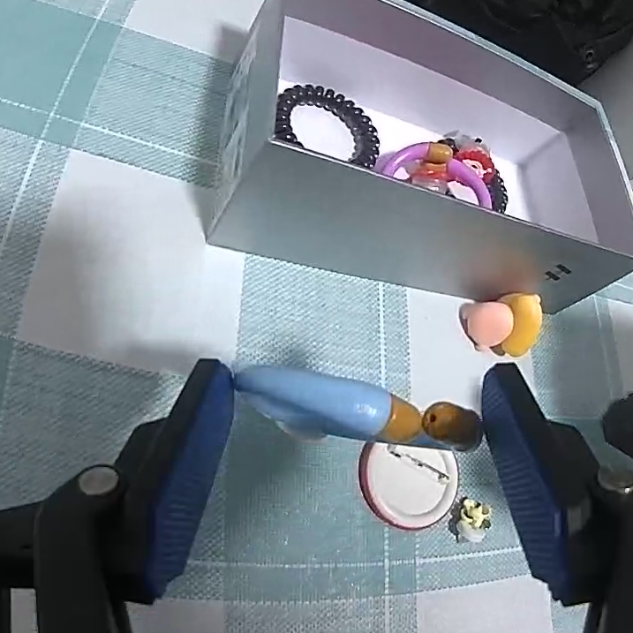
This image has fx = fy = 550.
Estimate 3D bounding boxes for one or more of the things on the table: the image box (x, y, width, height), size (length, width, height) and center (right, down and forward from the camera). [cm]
- pink and yellow toy: [459, 294, 84, 64]; [2.6, 2.2, 2.6]; [7.9, 0.6, 22.4] cm

